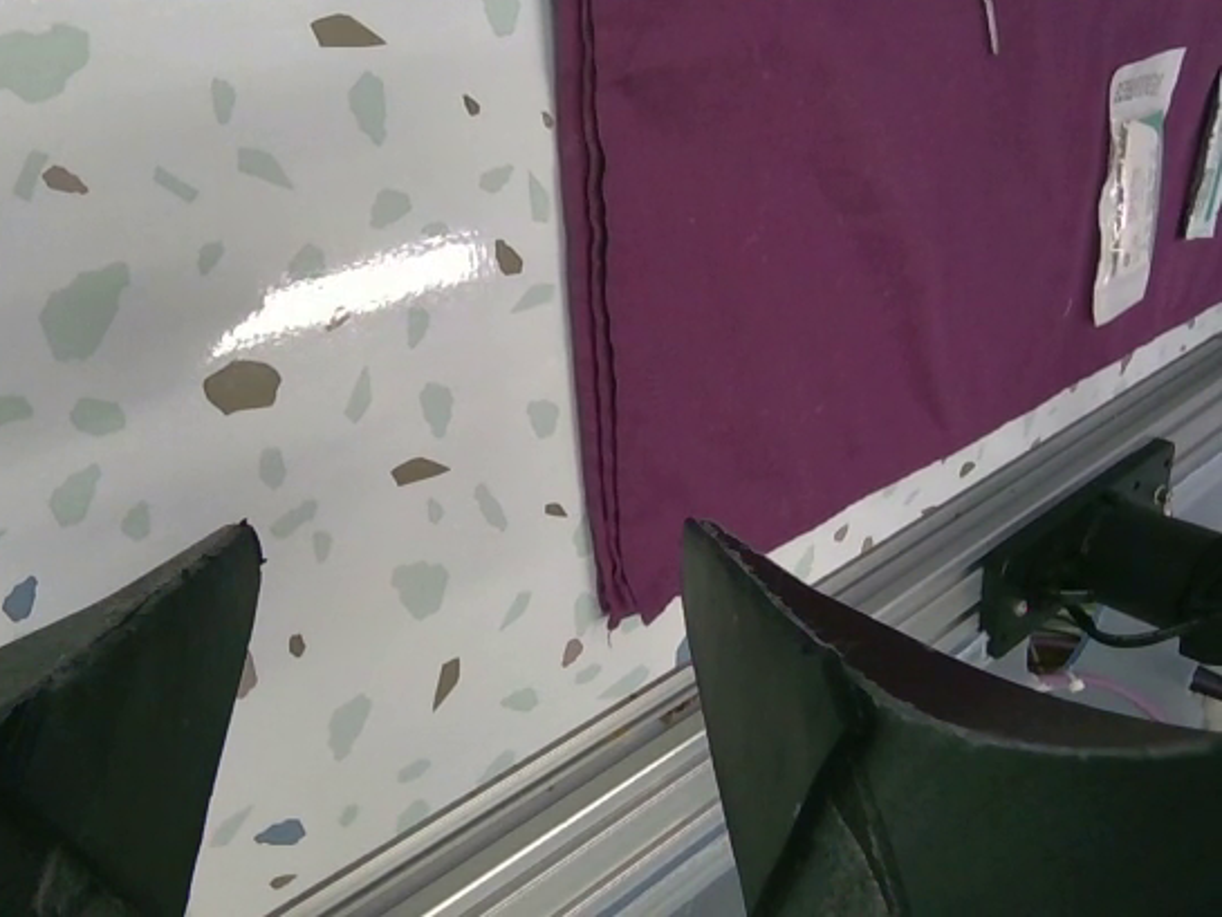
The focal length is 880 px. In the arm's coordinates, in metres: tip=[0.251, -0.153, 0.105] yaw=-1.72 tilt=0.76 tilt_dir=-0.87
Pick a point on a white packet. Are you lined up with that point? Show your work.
White packet: at (1140, 93)
Going straight down, the gripper lands at: (287, 388)
Offset right in the image: about 0.430 m
Offset up in the image: about 0.084 m
Image right, in the arm's axes = (cos(yaw), sin(yaw)) = (cos(-1.72), sin(-1.72)) = (-0.149, -0.989)
Image up, in the arm's axes = (-sin(yaw), cos(yaw)) = (0.989, -0.149)
Move = offset right * image right + offset up * image up = 0.430 * (-0.149, -0.989) + 0.084 * (0.989, -0.149) = (0.019, -0.438) m
Target = tip + move = (0.251, -0.153) + (0.019, -0.438) = (0.270, -0.591) m
Length of the move = sqrt(0.019^2 + (-0.438)^2) = 0.438 m
Lined up (within 0.02 m)? 0.438 >= 0.02, so no
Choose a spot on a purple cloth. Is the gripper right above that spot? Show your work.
Purple cloth: at (830, 209)
Going straight down, the gripper lands at: (287, 388)
Offset right in the image: about 0.202 m
Offset up in the image: about 0.036 m
Image right, in the arm's axes = (cos(yaw), sin(yaw)) = (cos(-1.72), sin(-1.72)) = (-0.149, -0.989)
Image up, in the arm's axes = (-sin(yaw), cos(yaw)) = (0.989, -0.149)
Move = offset right * image right + offset up * image up = 0.202 * (-0.149, -0.989) + 0.036 * (0.989, -0.149) = (0.006, -0.205) m
Target = tip + move = (0.251, -0.153) + (0.006, -0.205) = (0.257, -0.358) m
Length of the move = sqrt(0.006^2 + (-0.205)^2) = 0.205 m
Lined up (within 0.02 m)? 0.205 >= 0.02, so no
